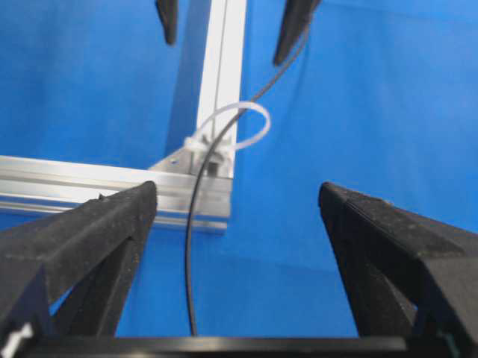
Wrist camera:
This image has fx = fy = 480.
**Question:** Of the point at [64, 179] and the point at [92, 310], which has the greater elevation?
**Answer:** The point at [92, 310]

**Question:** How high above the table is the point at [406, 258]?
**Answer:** 23.6 centimeters

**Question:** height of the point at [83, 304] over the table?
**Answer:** 20.3 centimeters

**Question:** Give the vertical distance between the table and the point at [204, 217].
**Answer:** 2.4 centimeters

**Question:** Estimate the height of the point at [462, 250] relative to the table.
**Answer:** 24.0 centimeters

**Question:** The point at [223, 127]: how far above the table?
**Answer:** 2.3 centimeters

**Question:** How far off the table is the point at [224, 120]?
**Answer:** 2.4 centimeters

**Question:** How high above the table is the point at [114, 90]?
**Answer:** 0.0 centimeters

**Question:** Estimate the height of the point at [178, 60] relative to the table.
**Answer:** 0.0 centimeters

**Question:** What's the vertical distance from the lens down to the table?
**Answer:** 30.4 centimeters

